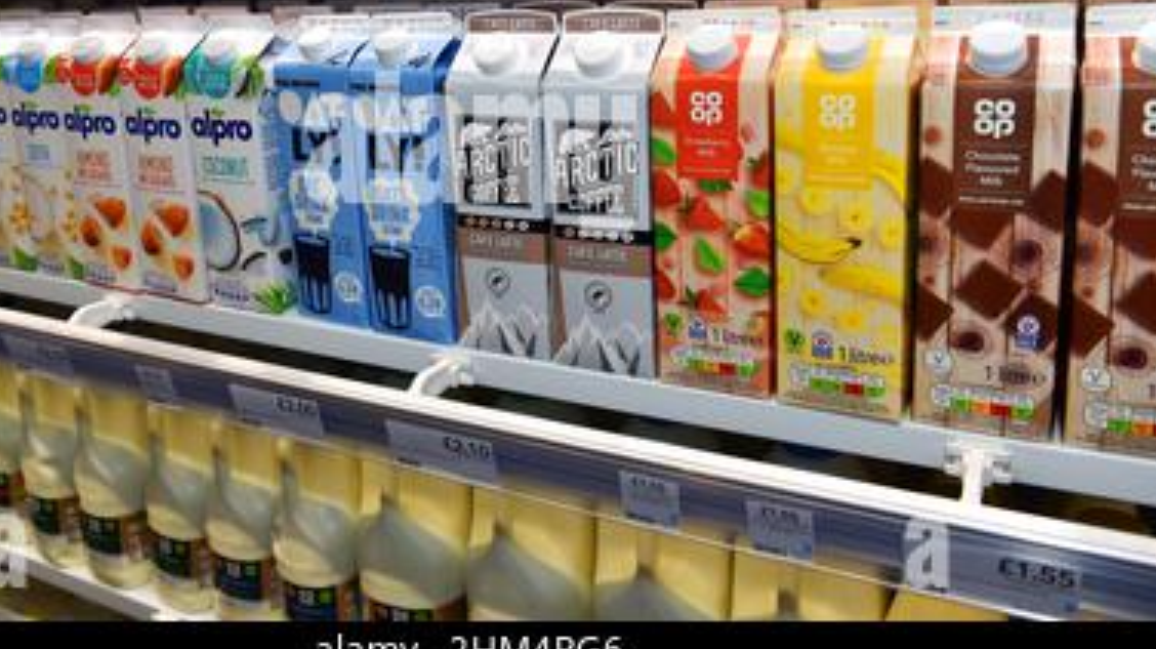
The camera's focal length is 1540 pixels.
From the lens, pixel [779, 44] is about 85.1 cm away.
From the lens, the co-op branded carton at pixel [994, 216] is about 78.8 cm away.
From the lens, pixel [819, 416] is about 86.4 cm away.
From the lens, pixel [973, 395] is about 81.9 cm away.
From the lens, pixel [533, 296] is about 95.1 cm away.
